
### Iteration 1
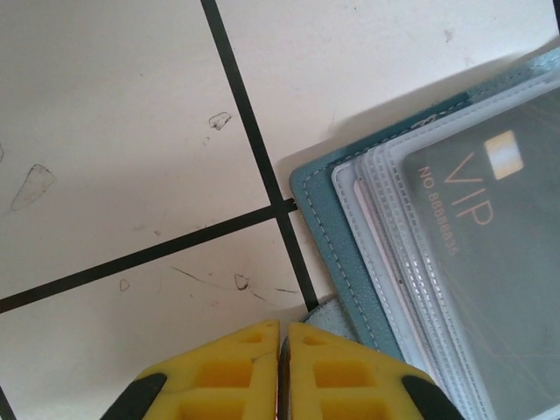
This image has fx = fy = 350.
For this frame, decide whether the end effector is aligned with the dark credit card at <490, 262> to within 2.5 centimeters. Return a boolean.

false


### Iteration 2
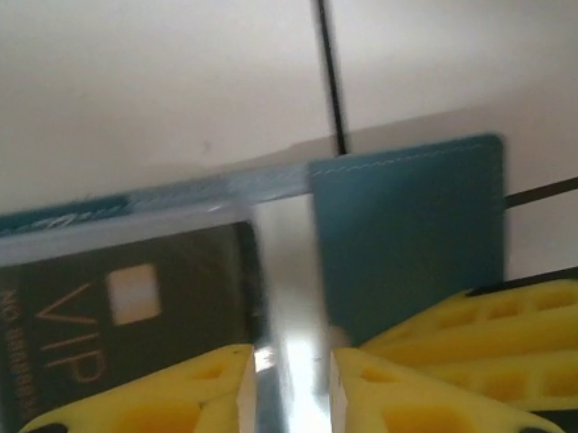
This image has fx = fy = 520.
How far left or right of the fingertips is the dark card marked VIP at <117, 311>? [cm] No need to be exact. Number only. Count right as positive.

-4


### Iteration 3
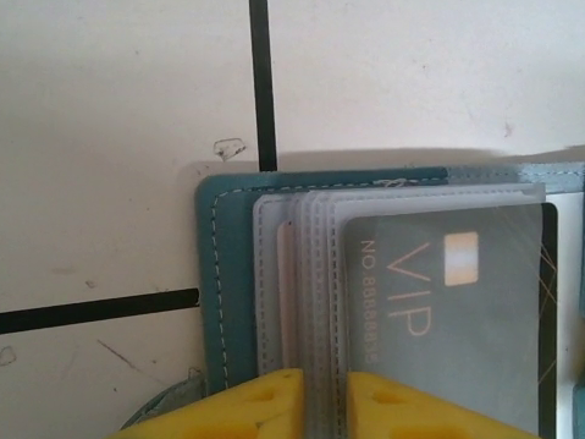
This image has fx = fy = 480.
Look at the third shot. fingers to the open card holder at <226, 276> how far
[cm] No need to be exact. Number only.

3

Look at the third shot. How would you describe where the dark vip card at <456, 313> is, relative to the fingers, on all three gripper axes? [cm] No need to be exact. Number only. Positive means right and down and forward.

[+3, -1, +1]

